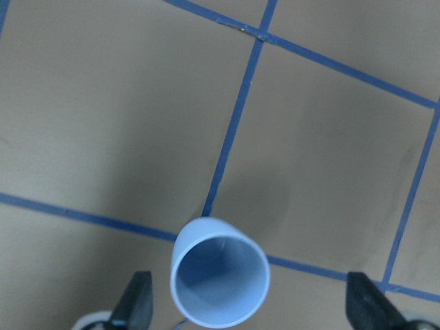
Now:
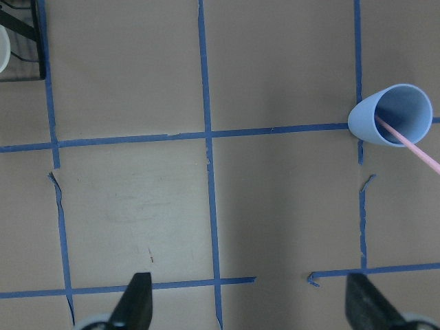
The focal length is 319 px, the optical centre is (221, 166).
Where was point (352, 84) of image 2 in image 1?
[205, 186]
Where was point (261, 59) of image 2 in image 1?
[84, 104]
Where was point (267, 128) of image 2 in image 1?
[59, 207]
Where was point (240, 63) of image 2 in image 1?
[49, 98]
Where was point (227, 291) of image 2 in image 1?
out of view
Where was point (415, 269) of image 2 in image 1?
out of view
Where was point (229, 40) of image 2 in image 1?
[42, 56]
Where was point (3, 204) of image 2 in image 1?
out of view
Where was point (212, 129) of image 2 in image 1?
out of view
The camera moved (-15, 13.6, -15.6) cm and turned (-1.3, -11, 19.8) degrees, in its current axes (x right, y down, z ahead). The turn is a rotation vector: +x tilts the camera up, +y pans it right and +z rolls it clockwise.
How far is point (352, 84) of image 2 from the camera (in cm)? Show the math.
Match in image 1: (205, 186)
Lens distortion: small
Without the rotation = (205, 186) rotated by (1.3, 11, -19.8) degrees = (272, 173)
Disparity in y = 173 - 84 = 89 px
Pixels from centre = 173 - 166 = 7 px
Depth = (focal length * move down - pixels from centre * move ahead) / disparity = (319 * 13.6 - 7 * (-15.6)) / 89 = (4338.4 - (-109.2)) / 89 = 4447.6 / 89 = 50.0 cm
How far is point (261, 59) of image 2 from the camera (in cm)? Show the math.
Match in image 1: (84, 104)
Lens distortion: small
Without the rotation = (84, 104) rotated by (1.3, 11, -19.8) degrees = (137, 138)
Disparity in x = 137 - 261 = -124 px
Pixels from centre = 137 - 221 = -84 px
Depth = (focal length * move right - pixels from centre * move ahead) / disparity = (319 * (-15) - (-84) * (-15.6)) / (-124) = (-4785 - 1310.4) / (-124) = -6095.4 / (-124) = 49.2 cm
